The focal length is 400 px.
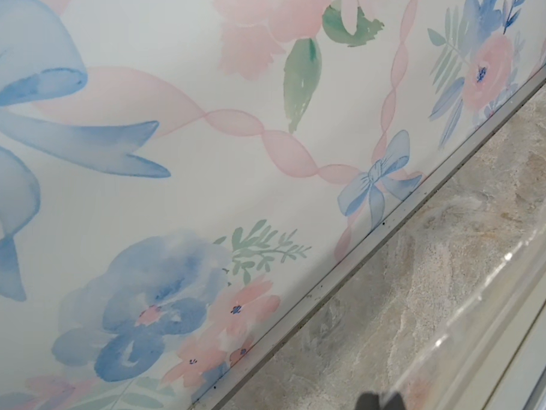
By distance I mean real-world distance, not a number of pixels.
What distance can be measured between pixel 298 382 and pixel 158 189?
10.12 inches

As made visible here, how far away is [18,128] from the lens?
30.8cm

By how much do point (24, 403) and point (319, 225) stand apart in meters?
0.308

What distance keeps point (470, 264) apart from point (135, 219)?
38.3cm

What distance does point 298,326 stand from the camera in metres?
0.526

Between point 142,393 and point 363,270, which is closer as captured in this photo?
point 142,393

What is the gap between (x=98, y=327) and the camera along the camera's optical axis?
41.2 centimetres

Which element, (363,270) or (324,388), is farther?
(363,270)

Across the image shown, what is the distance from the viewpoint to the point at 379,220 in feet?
1.955

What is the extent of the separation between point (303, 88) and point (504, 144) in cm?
38.1

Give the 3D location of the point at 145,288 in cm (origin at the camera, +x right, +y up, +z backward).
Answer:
(-10.9, -7.0, -42.0)

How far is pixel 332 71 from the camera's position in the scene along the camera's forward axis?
42.7 centimetres

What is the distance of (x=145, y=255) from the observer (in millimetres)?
404

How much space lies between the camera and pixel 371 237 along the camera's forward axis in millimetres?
573

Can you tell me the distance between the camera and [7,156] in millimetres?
313

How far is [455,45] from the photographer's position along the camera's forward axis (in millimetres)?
520

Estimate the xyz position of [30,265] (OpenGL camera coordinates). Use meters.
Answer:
(-0.167, -0.039, -0.353)

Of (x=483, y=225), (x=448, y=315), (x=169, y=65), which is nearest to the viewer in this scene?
(x=169, y=65)

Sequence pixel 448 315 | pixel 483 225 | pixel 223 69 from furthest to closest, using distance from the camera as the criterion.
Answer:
pixel 483 225 > pixel 448 315 > pixel 223 69

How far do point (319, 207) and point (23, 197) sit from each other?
0.939 ft

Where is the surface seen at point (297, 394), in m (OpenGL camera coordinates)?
(0.032, -0.198, -0.474)

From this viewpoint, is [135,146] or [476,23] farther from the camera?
[476,23]

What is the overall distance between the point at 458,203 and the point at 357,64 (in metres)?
0.254
